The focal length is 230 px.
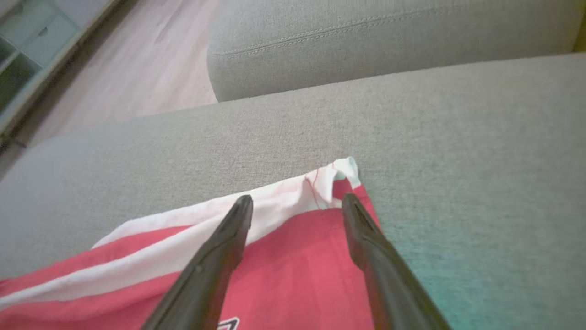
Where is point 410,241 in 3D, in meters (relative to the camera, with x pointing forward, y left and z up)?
(0.114, -0.060, -0.030)

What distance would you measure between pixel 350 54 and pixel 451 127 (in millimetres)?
232

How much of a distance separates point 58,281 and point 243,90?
1.169 feet

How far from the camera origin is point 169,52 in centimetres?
128.6

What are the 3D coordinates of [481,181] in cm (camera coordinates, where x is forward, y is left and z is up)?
(11.8, -10.1, 0.1)

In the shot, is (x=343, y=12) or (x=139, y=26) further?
(x=139, y=26)

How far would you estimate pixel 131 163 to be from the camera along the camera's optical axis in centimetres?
23.4

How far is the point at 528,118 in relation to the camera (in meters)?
0.130

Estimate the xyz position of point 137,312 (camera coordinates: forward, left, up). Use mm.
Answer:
(130, 92, -77)

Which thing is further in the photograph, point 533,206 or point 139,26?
point 139,26

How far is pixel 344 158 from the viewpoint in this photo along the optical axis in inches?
5.98

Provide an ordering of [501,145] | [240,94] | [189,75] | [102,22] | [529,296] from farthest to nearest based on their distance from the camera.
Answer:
[102,22], [189,75], [240,94], [501,145], [529,296]

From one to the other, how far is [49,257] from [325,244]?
26.6cm

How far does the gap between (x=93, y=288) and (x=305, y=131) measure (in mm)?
177

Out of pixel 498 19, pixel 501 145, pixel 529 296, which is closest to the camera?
pixel 529 296

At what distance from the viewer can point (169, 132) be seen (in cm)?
24.5

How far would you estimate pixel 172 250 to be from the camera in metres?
0.133

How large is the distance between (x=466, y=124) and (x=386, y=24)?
0.226 meters

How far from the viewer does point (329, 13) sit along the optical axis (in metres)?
0.311

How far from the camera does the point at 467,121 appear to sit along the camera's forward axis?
14.1cm

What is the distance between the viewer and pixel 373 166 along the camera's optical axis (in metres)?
0.142

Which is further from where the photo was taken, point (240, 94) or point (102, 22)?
point (102, 22)

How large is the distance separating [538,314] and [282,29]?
399 mm
